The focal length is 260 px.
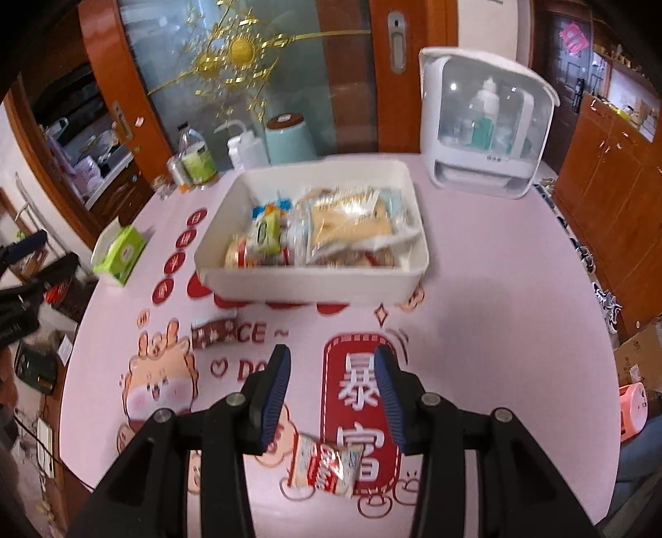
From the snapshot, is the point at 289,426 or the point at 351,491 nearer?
the point at 351,491

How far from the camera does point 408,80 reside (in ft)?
1.36

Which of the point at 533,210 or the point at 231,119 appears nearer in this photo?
the point at 533,210

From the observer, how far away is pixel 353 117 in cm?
53.4

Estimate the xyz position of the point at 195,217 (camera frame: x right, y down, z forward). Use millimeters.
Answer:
(-322, -159, 520)

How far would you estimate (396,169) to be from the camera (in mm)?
400

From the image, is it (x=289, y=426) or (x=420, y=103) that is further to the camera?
(x=420, y=103)

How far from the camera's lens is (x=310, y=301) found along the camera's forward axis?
35.1 centimetres

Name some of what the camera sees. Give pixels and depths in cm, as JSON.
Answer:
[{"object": "dark red packet", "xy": [213, 331], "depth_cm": 33.1}, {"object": "green tissue pack", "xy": [122, 253], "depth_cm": 42.4}, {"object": "teal canister", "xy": [288, 139], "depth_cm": 46.9}, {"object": "red-and-white packet", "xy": [325, 466], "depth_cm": 22.3}, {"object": "white cabinet", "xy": [480, 124], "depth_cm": 34.3}, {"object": "white bin", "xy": [315, 286], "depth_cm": 31.1}]

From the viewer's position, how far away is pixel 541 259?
0.35 meters

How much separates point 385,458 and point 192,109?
2.770 ft

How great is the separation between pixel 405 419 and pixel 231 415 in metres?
0.06

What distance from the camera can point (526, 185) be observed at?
39.7 centimetres

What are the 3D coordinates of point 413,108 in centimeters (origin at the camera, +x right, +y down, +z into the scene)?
(19.4, -42.0, 47.2)

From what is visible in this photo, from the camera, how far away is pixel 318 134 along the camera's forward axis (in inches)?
22.98

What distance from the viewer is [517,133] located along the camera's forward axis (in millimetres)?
310

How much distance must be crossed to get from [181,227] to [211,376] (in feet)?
1.25

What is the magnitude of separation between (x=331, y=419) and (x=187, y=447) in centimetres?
23.5
